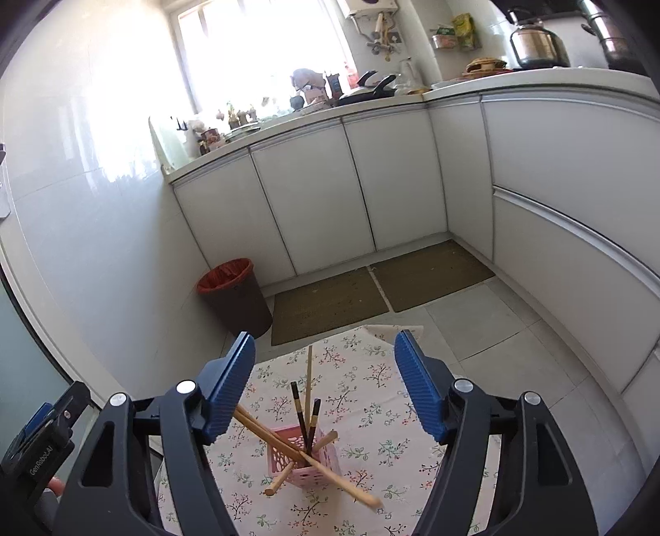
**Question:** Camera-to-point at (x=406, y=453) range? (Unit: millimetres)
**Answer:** 301 mm

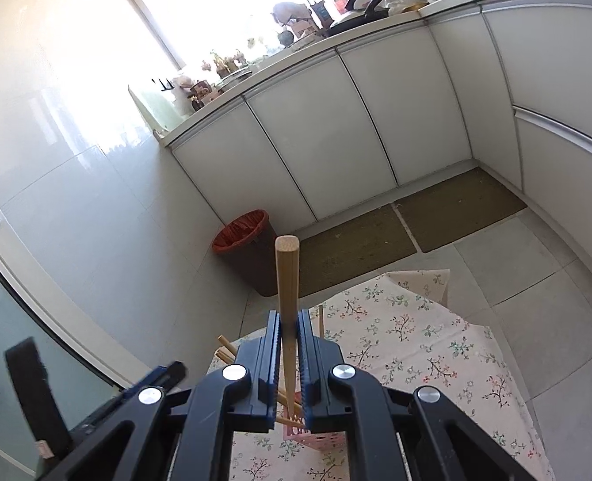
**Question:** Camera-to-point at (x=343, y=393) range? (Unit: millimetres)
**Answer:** 68 mm

